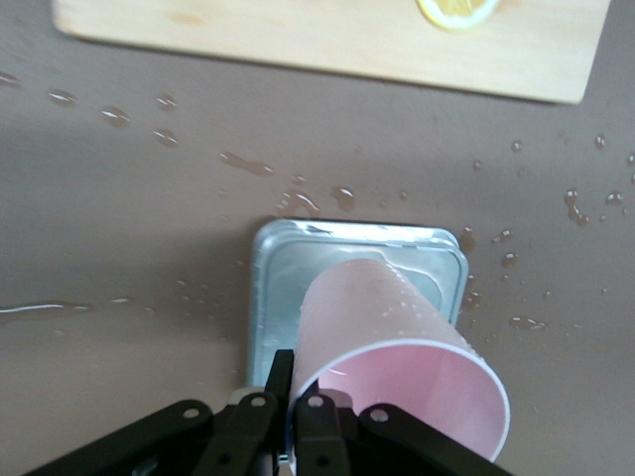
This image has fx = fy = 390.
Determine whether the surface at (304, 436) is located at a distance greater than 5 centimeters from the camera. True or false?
true
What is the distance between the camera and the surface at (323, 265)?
roughly 24.5 centimeters
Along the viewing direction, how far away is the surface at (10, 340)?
roughly 26.4 centimeters
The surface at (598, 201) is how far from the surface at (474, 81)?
roughly 15.5 centimeters
